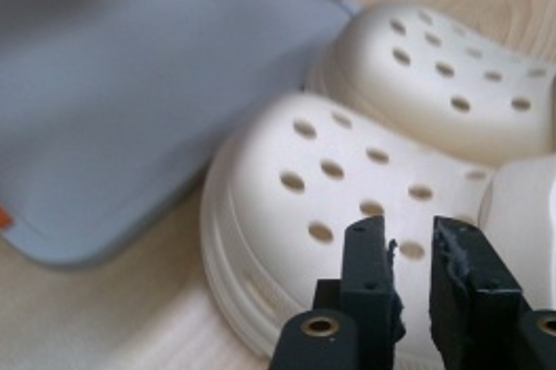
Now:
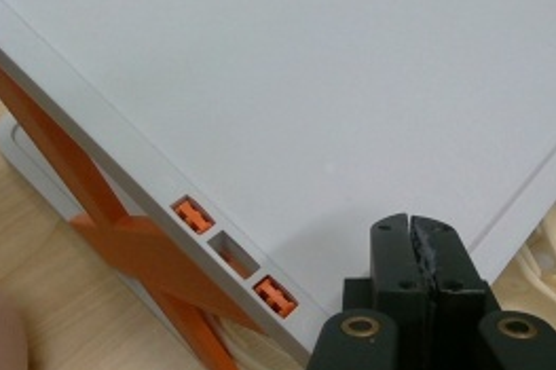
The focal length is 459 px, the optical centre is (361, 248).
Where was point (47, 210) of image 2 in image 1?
out of view
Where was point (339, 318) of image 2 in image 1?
on the gripper
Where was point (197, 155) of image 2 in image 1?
out of view
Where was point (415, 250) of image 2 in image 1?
on the gripper
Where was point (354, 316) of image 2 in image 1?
on the gripper
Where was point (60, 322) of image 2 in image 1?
out of view
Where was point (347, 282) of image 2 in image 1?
on the gripper
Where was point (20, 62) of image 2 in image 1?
out of view
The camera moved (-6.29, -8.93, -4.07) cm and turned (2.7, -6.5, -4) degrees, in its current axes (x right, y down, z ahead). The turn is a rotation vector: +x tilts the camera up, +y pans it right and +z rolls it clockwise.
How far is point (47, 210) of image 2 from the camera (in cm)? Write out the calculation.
Match in image 1: out of view, so can't triangulate
Depth by eye ≈ 26.7 cm
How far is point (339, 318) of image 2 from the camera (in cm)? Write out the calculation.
Match in image 1: it moves with the camera, so can't triangulate
Depth by eye ≈ 7.5 cm
